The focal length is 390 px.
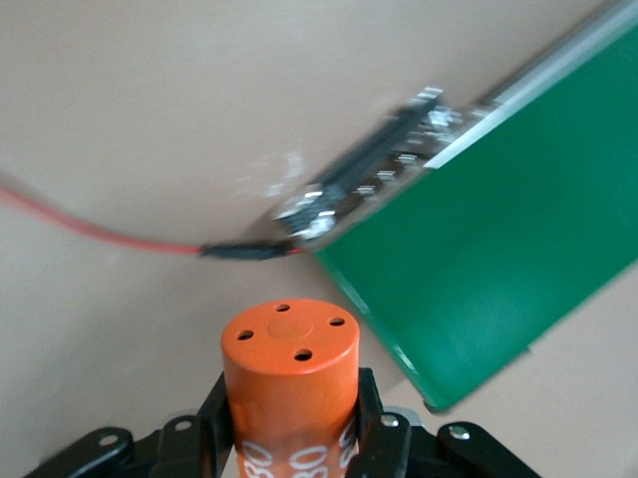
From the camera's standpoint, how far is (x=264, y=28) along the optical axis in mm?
232

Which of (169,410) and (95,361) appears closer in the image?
(95,361)

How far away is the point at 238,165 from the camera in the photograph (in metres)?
0.25

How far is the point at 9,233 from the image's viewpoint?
0.23 metres

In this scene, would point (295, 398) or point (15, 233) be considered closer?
point (295, 398)

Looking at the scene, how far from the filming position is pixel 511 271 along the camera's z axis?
0.792ft

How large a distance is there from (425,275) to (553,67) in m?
0.14

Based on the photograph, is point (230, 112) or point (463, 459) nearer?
point (463, 459)

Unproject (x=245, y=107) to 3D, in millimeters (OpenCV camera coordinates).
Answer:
(-48, -86, 242)

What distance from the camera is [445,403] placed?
260 millimetres

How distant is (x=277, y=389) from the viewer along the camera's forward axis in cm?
10.9

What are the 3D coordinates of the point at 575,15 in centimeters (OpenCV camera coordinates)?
(18.2, -16.4, 27.6)

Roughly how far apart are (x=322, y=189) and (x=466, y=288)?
4.33 inches

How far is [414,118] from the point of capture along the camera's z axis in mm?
227

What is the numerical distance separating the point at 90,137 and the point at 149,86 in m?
0.05

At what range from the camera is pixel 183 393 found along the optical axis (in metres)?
0.29

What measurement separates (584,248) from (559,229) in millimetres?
26
